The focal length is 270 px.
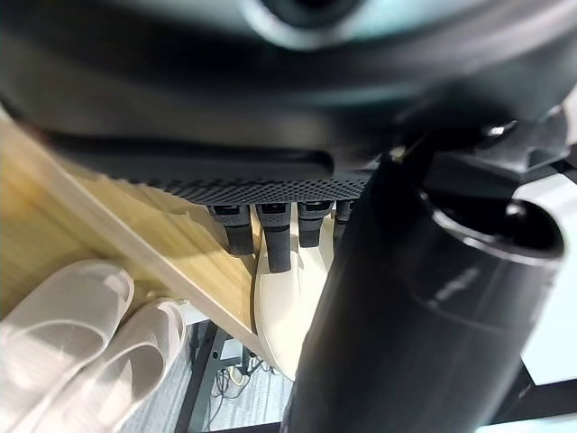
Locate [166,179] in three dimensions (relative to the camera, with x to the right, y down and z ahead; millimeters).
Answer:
(-34, -12, 70)

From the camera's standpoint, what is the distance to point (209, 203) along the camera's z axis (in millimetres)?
97

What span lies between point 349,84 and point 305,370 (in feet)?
0.26

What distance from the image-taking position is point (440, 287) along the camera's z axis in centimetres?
5.7

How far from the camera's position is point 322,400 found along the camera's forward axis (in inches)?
3.03

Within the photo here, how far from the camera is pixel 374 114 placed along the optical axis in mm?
54

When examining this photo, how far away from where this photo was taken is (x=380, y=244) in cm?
6.3

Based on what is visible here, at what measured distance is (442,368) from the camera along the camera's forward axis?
0.202 ft

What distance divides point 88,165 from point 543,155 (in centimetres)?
10.1

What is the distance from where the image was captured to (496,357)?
0.06 metres

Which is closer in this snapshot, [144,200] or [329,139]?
[329,139]

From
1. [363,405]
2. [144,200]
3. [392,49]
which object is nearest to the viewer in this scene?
[392,49]

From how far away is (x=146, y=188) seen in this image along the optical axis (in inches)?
5.17

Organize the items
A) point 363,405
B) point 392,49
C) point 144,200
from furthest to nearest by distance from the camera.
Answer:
point 144,200, point 363,405, point 392,49

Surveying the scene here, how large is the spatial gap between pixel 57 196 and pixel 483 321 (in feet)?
0.61

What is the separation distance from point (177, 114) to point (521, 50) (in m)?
0.06

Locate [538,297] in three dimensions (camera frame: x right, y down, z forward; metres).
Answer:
(0.048, 0.014, 0.056)

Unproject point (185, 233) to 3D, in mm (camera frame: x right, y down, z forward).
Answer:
(-72, 3, 172)

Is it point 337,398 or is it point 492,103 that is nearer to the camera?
point 492,103

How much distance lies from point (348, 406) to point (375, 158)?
0.207 feet

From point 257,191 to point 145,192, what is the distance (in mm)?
77

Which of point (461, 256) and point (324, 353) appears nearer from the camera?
point (461, 256)

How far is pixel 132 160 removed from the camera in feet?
0.20
